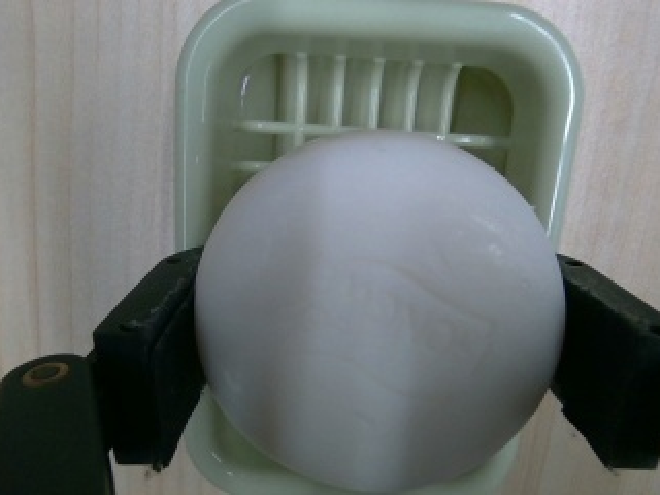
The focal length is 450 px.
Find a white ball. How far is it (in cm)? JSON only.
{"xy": [380, 302], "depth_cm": 6.8}
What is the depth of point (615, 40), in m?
0.119
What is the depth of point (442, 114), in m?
0.107
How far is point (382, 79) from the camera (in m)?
0.104
